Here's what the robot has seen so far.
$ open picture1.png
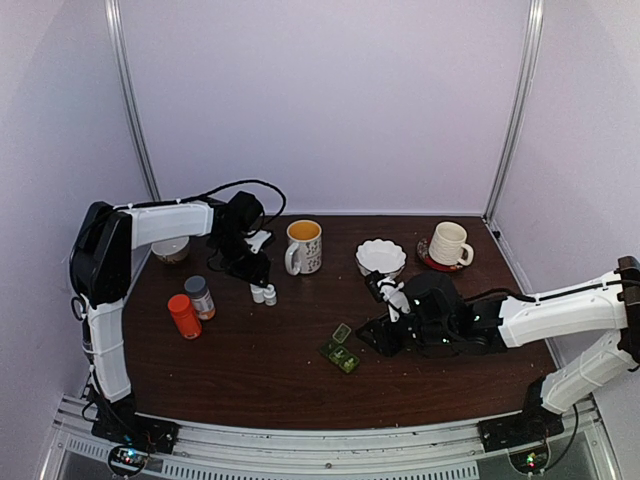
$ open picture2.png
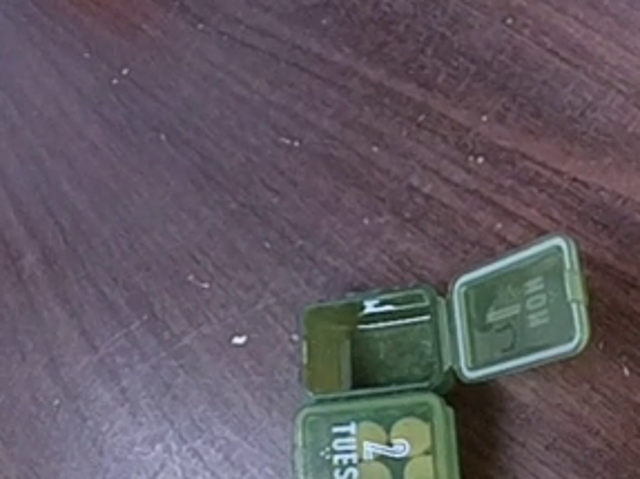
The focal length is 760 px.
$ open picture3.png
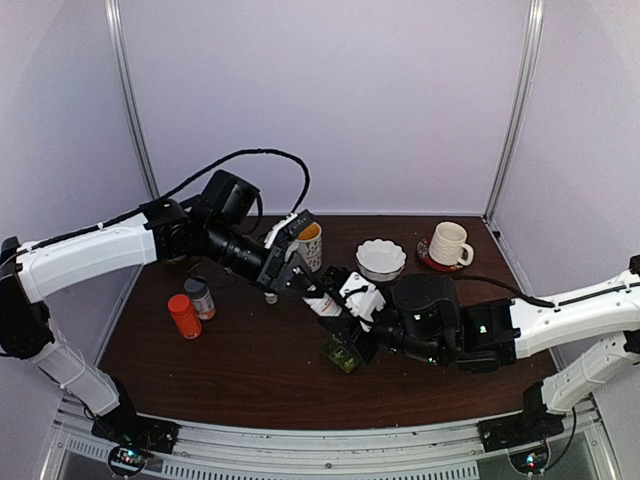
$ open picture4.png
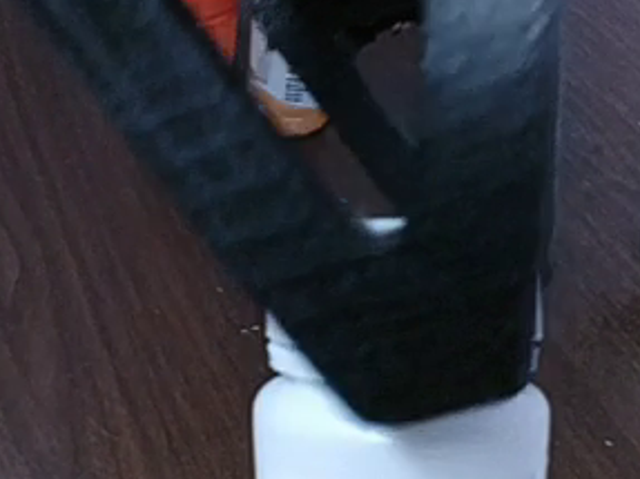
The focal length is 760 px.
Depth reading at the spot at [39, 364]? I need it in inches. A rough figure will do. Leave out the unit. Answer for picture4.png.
14
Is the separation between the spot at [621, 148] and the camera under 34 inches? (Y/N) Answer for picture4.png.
Y
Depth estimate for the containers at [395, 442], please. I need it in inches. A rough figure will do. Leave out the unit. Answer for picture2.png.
7
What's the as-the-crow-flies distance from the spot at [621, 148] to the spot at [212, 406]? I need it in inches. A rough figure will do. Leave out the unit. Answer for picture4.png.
13
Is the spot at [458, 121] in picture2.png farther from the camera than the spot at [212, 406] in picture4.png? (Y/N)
N
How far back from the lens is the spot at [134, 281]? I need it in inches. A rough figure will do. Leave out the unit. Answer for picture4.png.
15
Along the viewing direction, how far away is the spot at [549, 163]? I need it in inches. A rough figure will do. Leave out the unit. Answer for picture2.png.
9
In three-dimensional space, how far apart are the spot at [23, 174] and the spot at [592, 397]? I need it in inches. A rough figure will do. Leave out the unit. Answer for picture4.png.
13
